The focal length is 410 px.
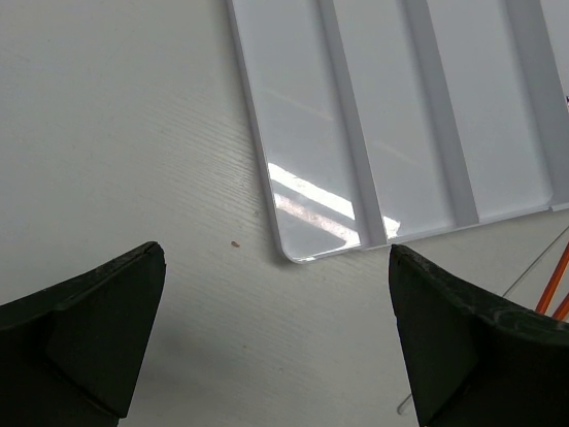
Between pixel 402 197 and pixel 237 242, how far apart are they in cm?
14.4

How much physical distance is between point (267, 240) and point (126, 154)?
0.423 feet

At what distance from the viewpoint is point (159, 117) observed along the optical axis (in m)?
0.320

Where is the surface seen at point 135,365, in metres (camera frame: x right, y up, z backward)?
(-0.046, -0.047, -0.125)

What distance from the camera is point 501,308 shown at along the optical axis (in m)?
0.085

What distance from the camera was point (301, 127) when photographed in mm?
335

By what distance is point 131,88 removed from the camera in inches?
12.54

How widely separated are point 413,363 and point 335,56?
28.5 centimetres

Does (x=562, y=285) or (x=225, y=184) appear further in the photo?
(x=562, y=285)

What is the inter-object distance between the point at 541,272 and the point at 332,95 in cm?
24.7

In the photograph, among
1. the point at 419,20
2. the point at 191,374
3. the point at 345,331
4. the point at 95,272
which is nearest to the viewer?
the point at 95,272

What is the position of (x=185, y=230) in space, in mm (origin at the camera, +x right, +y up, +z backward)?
(-77, -13, -316)

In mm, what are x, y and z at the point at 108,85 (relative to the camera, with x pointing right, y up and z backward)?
(-138, 101, -316)

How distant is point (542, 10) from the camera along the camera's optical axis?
1.126 ft

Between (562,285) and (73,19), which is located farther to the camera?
(562,285)

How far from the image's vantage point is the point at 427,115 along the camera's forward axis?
352mm

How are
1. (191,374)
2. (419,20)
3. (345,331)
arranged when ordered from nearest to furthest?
1. (191,374)
2. (345,331)
3. (419,20)

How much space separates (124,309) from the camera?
0.115 metres

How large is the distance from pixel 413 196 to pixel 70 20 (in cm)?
31.3

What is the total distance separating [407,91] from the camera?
1.154 ft

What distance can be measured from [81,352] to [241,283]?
8.97 inches

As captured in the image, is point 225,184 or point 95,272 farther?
point 225,184

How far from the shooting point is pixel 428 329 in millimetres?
106
